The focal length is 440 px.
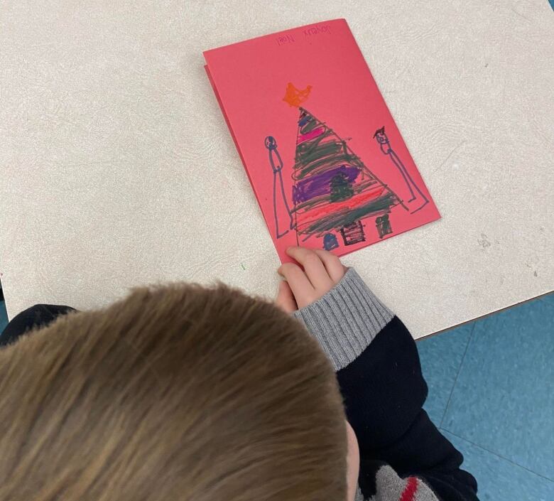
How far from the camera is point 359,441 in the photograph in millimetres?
505

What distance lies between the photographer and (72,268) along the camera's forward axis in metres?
0.47

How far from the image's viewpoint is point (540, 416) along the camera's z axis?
96 cm

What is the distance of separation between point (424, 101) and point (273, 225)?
0.26 m

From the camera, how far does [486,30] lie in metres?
0.59

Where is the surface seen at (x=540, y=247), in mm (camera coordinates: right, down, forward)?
(318, -3, 525)

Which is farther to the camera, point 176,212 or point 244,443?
point 176,212

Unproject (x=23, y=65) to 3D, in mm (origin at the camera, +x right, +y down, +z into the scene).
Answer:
(-304, -223, 524)

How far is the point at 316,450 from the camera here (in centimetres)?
26

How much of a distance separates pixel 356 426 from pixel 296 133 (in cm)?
35

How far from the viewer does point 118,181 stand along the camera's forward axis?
1.63ft

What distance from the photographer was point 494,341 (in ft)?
3.30

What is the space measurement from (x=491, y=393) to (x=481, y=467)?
0.16 metres

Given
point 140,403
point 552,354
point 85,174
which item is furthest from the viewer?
point 552,354

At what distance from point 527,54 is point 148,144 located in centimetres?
51

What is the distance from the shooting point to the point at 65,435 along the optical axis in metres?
0.22

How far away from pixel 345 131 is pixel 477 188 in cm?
18

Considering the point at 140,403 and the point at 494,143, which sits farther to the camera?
the point at 494,143

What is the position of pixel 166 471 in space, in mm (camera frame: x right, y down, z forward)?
(-55, 111, 219)

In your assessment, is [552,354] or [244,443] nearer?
[244,443]

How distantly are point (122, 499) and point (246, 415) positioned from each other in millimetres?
72

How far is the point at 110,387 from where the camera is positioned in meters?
0.23

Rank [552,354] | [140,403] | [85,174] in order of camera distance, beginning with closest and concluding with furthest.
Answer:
1. [140,403]
2. [85,174]
3. [552,354]
